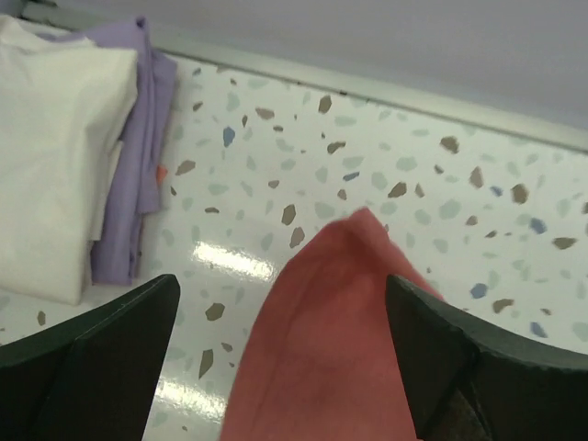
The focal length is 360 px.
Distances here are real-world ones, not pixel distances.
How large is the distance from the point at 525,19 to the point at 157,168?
0.334 meters

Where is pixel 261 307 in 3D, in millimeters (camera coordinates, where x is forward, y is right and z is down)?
(324, -35, 76)

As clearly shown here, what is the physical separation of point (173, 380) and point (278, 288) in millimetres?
125

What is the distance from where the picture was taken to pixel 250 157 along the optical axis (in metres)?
0.355

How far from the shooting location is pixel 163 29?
393mm

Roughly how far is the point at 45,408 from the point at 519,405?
8.8 centimetres

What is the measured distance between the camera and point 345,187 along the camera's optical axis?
1.116 ft

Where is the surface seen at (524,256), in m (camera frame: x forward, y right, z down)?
(0.314, 0.199, 0.029)

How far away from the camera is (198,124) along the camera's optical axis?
1.203 feet

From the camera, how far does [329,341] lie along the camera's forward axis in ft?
1.028

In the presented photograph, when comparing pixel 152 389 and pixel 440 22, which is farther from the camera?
pixel 440 22

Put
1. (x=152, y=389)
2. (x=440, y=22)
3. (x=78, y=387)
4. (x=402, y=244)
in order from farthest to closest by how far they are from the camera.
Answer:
(x=402, y=244)
(x=440, y=22)
(x=152, y=389)
(x=78, y=387)

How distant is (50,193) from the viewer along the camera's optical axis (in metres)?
0.282

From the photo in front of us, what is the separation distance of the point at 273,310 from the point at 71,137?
223mm

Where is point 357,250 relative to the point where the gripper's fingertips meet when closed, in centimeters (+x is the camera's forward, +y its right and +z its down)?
(17.5, 6.0, 0.0)

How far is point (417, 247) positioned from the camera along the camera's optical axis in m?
0.324

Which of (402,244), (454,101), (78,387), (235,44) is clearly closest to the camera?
(78,387)

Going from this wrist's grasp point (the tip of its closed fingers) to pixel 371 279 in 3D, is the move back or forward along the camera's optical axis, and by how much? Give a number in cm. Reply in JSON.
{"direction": "forward", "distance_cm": 17.2}

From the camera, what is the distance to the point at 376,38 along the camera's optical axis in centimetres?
31.7

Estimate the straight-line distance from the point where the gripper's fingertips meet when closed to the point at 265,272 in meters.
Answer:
0.185

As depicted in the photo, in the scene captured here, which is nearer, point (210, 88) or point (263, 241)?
point (263, 241)

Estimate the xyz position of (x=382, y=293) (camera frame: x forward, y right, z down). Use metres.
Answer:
(0.317, 0.073, 0.062)

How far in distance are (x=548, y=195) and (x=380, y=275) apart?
0.171 m

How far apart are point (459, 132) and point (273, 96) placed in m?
0.187

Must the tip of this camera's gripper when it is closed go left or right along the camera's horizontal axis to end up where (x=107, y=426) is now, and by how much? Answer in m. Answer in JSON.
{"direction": "left", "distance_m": 0.042}

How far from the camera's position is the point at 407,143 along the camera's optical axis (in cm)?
34.4

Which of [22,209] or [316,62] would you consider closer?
[22,209]
